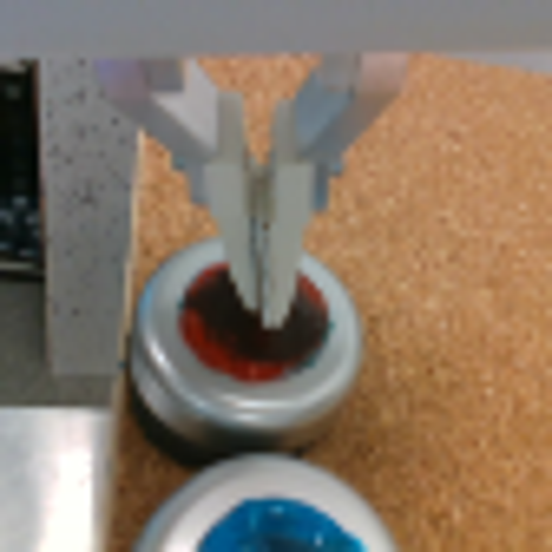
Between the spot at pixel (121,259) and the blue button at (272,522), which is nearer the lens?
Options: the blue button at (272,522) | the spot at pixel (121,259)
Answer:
the blue button at (272,522)
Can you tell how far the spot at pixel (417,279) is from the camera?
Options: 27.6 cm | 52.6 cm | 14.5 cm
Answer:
27.6 cm
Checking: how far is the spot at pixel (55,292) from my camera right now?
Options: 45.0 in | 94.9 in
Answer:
45.0 in
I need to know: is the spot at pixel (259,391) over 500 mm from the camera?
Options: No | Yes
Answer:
No
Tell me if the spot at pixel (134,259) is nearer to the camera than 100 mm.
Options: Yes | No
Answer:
No
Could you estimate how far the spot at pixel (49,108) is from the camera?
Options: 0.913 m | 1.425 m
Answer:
0.913 m
